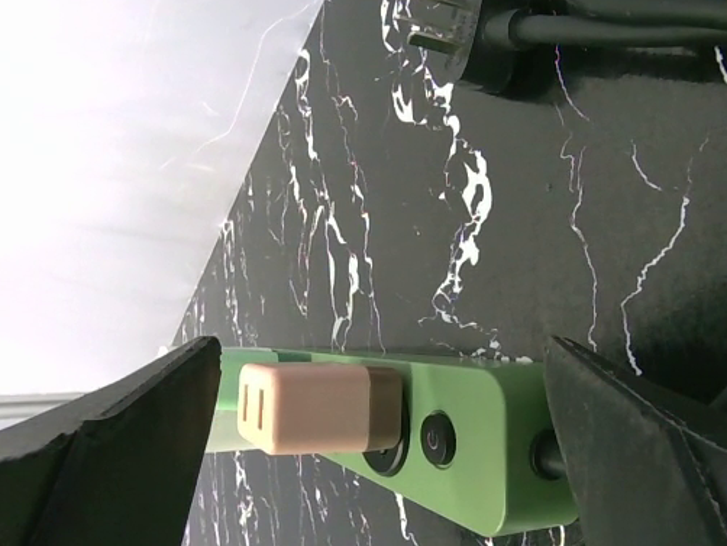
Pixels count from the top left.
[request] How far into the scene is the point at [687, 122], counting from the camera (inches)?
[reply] I'd estimate 5.3 in.
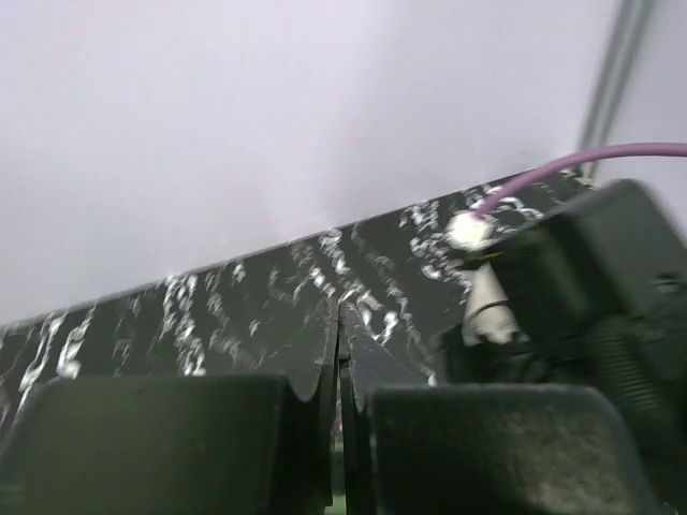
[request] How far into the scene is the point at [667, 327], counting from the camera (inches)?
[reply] I'd estimate 5.4 in.
